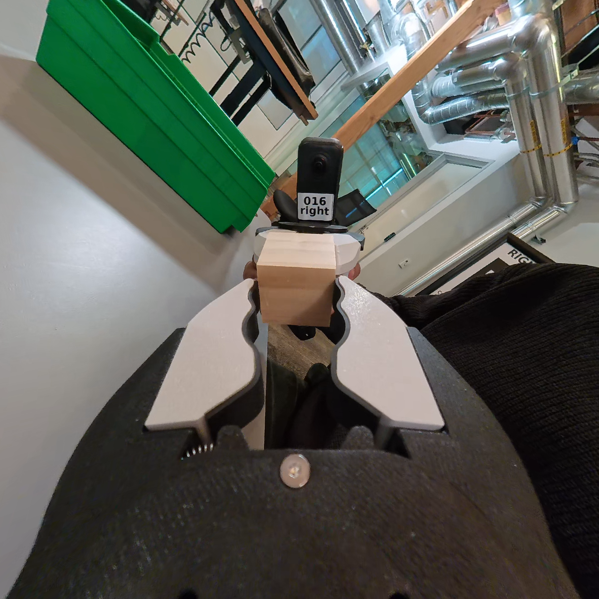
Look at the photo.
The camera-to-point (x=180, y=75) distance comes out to 43.8 centimetres.
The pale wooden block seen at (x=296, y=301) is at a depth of 13.4 centimetres.
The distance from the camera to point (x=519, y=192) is 274.9 centimetres.
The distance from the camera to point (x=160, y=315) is 20.8 centimetres.
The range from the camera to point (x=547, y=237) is 249.1 centimetres.
